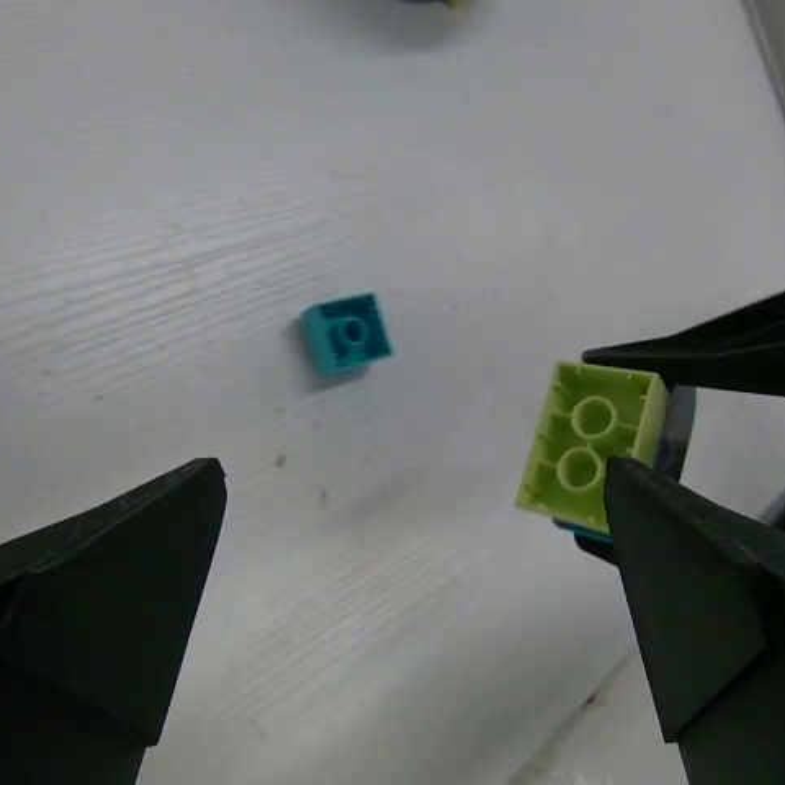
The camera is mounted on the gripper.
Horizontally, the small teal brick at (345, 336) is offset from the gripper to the left.
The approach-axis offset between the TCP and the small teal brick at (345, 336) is thirteen centimetres.
